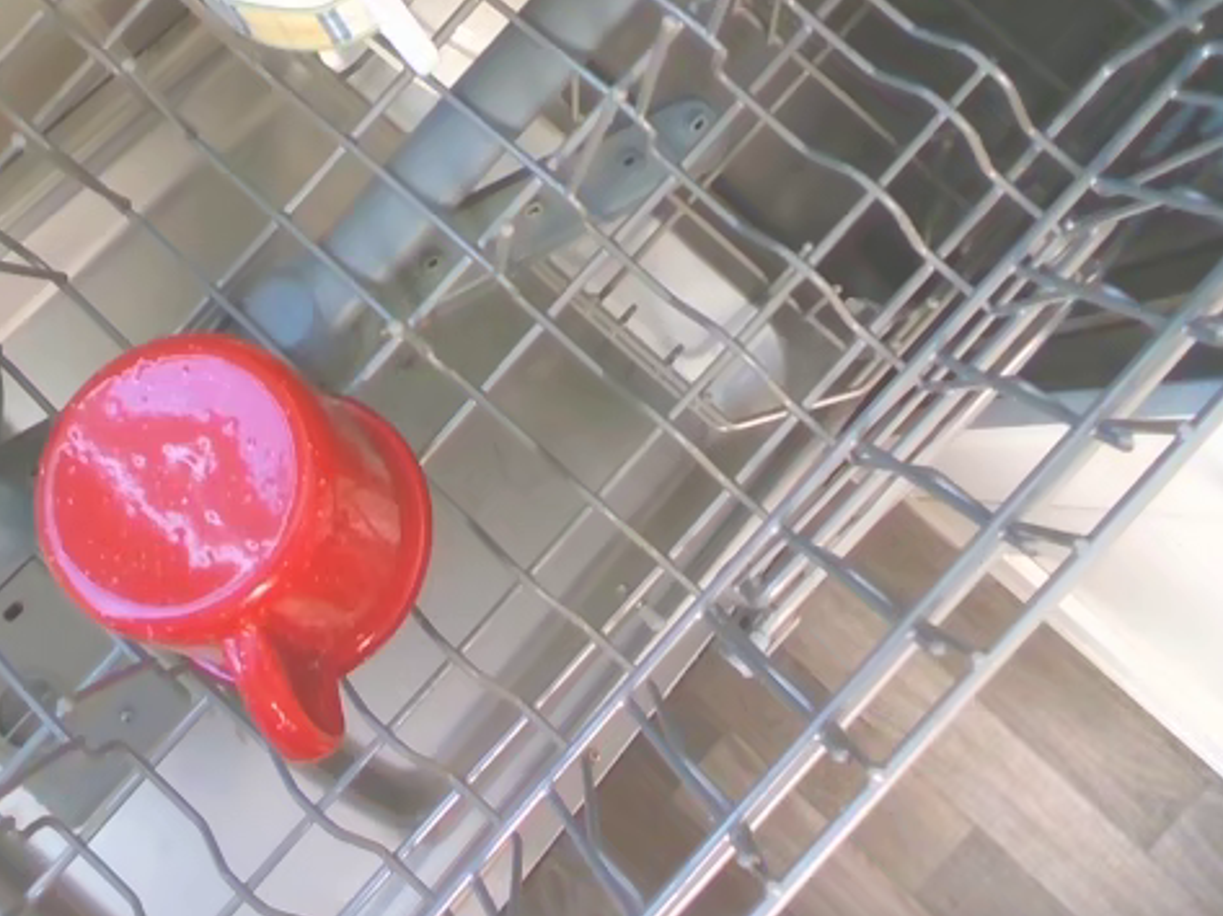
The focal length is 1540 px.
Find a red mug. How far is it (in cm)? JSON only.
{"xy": [233, 513], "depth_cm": 38.4}
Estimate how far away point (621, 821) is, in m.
1.13
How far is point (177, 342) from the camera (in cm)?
39.9
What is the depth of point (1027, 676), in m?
1.12
